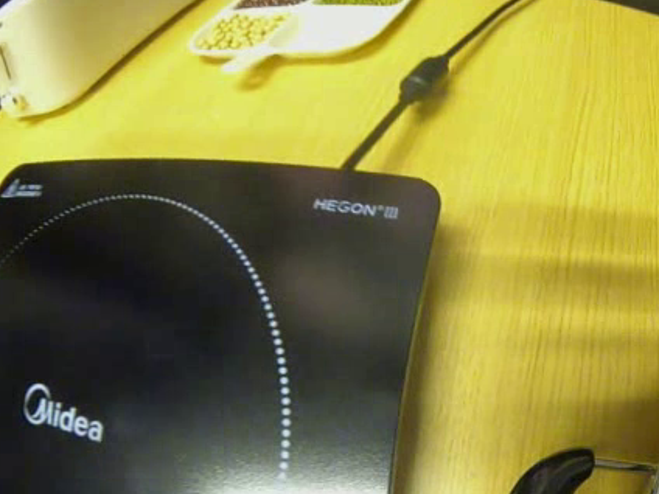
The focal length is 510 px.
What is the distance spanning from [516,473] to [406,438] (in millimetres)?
49

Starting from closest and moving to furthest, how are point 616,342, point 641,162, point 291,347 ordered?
1. point 291,347
2. point 616,342
3. point 641,162

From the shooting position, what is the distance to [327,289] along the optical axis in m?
0.177

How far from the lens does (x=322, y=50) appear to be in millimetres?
320

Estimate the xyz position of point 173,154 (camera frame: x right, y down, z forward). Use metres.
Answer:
(-0.105, -0.068, 0.304)

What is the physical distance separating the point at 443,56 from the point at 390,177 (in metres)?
0.132

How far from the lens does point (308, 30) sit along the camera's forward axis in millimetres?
336

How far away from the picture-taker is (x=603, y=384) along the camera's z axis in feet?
0.596

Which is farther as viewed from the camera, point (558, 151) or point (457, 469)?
point (558, 151)

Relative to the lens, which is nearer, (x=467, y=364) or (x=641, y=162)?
(x=467, y=364)

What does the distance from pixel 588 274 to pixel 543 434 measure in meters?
0.090

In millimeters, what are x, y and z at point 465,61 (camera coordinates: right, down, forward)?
(74, -142, 306)

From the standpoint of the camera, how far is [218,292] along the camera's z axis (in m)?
0.186

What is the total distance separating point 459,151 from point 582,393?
0.522 ft

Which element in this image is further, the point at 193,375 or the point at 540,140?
the point at 540,140

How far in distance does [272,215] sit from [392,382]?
0.089m

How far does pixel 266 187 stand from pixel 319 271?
5.2 cm

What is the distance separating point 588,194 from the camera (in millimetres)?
236

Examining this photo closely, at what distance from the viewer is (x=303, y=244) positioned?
0.622 ft

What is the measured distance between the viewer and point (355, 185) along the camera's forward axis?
7.92 inches

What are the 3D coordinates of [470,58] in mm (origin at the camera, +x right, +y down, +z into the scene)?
(78, -146, 308)

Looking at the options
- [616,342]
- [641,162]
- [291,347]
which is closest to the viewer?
[291,347]

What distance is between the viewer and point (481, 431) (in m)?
0.184
